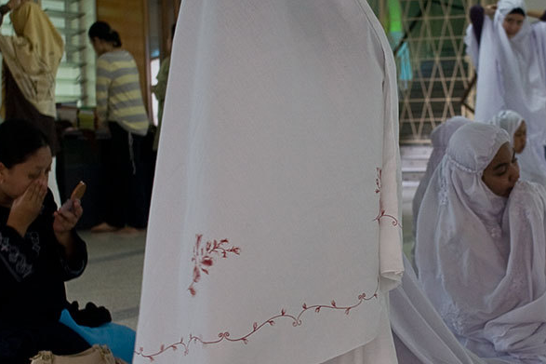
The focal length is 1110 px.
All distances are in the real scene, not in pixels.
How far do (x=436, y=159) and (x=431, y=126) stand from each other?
10.7 m

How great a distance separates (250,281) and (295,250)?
104 millimetres

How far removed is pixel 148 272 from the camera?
7.28ft

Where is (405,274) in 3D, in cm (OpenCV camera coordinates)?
(31, 22, 258)

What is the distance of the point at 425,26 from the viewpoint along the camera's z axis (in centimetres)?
1433

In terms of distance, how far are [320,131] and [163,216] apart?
35 centimetres

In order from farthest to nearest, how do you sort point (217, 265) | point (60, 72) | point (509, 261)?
1. point (60, 72)
2. point (509, 261)
3. point (217, 265)

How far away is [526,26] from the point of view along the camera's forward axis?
26.3 feet

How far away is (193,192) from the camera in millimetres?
2162

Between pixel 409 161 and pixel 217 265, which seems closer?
pixel 217 265

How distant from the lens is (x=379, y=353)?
2255 millimetres

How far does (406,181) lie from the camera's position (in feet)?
46.1

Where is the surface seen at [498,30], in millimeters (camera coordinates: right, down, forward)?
(1546, -1043, 7578)

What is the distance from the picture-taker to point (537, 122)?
781cm

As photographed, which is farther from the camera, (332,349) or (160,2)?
(160,2)

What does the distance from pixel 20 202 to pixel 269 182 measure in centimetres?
133

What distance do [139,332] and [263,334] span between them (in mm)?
269

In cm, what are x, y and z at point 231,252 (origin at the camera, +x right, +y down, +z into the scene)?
(-8, 13, 213)

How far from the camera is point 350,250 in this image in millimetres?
2175

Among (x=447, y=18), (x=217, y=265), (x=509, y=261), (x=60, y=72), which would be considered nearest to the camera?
(x=217, y=265)

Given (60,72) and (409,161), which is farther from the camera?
(409,161)

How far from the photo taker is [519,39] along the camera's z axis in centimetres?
786

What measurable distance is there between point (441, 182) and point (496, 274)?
1.11ft
